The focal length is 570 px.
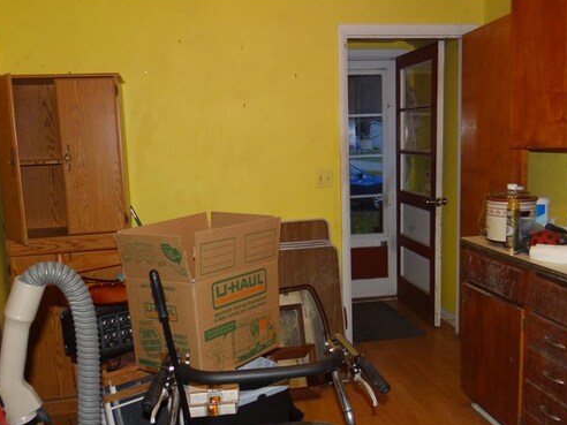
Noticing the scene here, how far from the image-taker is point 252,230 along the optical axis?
2.07 meters

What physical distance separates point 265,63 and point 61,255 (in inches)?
64.3

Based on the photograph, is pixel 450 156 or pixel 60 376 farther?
pixel 450 156

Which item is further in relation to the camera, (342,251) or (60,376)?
(342,251)

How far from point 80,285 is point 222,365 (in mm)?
813

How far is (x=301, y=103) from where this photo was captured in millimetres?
3599

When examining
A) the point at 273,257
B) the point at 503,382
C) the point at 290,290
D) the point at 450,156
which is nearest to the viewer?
the point at 273,257

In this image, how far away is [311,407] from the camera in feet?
10.2

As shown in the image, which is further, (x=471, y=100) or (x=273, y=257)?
(x=471, y=100)

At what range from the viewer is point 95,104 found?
304 centimetres

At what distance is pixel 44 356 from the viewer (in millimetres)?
3064

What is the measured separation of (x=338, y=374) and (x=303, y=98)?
91.1 inches

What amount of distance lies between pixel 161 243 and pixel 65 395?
66.9 inches

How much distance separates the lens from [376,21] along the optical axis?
11.9ft

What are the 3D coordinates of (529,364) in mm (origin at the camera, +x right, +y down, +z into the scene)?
(1054, 652, 2430)

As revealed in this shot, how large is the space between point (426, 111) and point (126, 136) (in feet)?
7.14

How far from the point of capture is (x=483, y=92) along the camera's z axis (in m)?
3.46

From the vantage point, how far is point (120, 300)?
2.32 m

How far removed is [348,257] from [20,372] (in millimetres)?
2552

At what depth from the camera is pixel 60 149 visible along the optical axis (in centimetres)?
312

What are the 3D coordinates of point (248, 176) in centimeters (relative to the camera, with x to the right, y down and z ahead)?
(-22, -22, 358)

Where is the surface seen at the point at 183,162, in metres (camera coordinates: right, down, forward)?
(-0.61, -0.30, 3.50)

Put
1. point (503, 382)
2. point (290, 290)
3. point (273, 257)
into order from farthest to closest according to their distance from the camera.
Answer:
point (290, 290)
point (503, 382)
point (273, 257)
